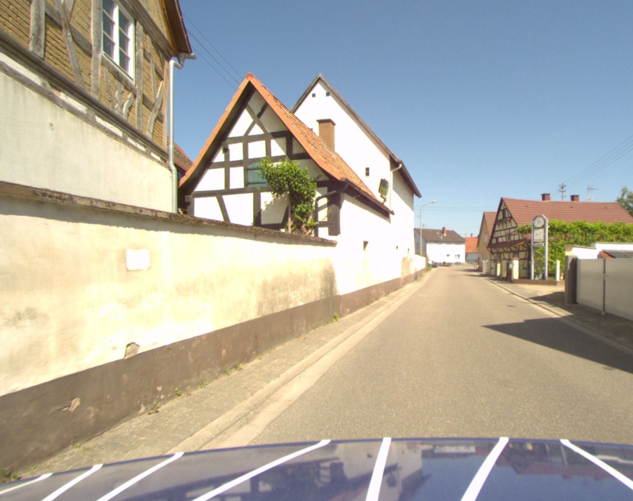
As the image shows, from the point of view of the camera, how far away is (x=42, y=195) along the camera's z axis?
16.8ft

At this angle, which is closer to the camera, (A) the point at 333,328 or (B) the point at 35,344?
(B) the point at 35,344

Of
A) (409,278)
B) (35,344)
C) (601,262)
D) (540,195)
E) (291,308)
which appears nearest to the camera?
(35,344)

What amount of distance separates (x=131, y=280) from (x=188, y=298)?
0.72 m

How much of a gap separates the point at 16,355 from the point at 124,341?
0.80 metres

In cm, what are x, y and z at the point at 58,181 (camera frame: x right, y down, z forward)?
(-322, -88, 535)

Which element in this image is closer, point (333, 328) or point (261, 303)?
point (261, 303)

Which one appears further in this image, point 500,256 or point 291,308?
point 500,256

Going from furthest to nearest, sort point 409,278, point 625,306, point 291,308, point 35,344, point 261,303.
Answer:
point 409,278 → point 625,306 → point 291,308 → point 261,303 → point 35,344

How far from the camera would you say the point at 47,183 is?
17.1ft

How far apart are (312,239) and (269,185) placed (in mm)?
1597

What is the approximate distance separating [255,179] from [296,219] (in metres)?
1.33

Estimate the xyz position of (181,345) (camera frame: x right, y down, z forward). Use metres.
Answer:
(-1.39, 1.03, 4.10)

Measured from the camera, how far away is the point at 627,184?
205ft

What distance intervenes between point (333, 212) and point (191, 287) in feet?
16.7

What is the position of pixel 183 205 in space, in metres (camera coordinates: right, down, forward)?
(-3.53, -1.24, 10.81)

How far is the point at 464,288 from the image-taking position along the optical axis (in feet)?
48.1

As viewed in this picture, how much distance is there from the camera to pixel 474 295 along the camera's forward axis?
12.2 metres

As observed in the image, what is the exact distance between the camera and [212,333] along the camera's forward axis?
4546 millimetres

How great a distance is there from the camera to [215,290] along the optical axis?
4.64 metres

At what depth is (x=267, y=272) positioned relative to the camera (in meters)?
5.80

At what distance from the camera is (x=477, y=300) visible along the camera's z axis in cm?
1077

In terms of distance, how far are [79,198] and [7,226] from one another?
10.8ft
